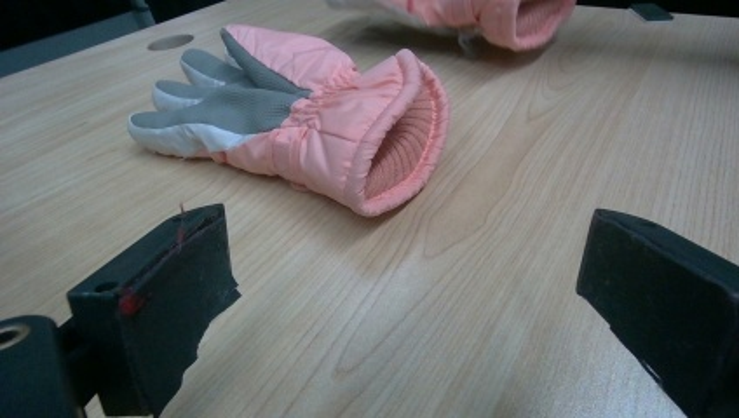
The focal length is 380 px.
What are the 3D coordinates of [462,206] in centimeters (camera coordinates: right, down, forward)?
(4.5, -0.1, 18.2)

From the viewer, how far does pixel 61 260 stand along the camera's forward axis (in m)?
0.178

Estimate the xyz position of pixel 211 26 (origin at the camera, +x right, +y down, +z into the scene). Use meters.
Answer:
(-0.187, -0.216, 0.444)

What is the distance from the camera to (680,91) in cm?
24.4

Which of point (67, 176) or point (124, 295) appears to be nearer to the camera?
point (124, 295)

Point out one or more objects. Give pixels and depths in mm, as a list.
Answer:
- table (488, 288): 147 mm

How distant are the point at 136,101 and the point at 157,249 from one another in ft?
0.971

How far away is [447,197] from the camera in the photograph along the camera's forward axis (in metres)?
0.187

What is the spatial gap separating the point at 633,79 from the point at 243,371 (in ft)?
0.992

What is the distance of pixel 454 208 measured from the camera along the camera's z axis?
7.16 inches

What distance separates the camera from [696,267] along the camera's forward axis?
64 mm

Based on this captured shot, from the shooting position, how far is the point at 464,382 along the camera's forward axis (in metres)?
0.121

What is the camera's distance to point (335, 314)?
144 millimetres

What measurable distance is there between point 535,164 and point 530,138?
0.026 meters

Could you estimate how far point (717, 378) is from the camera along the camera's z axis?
2.42 inches

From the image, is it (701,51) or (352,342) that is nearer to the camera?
(352,342)

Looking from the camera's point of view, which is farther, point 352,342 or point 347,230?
point 347,230

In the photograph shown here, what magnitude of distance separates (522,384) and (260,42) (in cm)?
23.7
